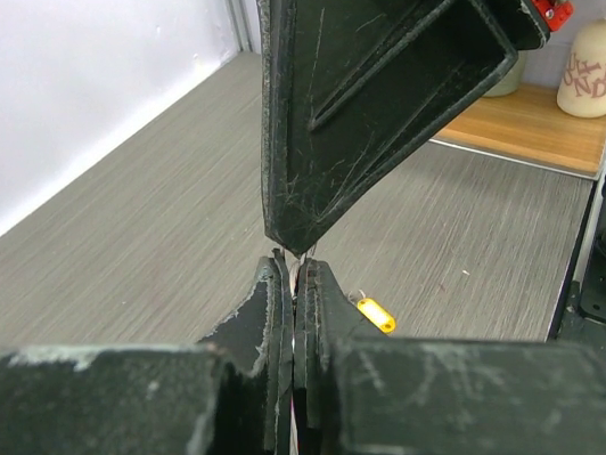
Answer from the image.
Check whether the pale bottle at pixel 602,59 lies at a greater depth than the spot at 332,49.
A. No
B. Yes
B. Yes

